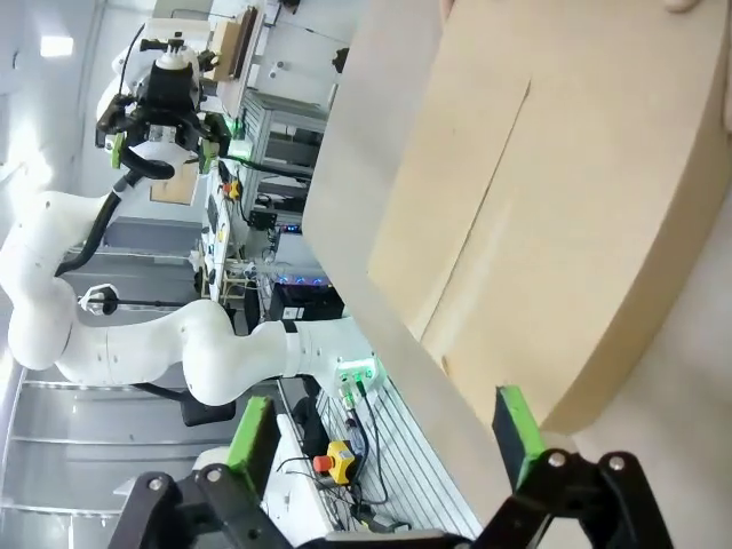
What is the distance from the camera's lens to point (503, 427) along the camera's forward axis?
0.13 m

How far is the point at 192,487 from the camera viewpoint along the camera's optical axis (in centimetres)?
9.5

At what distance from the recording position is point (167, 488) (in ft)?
0.28

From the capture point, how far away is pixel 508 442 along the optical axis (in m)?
0.12

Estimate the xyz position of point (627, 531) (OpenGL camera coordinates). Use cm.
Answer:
(5.8, -5.3, -6.6)

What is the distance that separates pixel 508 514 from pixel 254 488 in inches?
2.75

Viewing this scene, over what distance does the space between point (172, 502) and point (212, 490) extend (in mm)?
12

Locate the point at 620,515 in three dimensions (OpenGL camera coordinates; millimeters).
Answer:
(59, -52, -71)

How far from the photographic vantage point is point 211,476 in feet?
0.31

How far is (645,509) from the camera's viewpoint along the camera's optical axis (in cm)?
6.8

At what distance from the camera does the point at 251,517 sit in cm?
8.1

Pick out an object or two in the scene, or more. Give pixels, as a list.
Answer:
- closed box [538, 217]

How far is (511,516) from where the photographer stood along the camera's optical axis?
2.93 inches
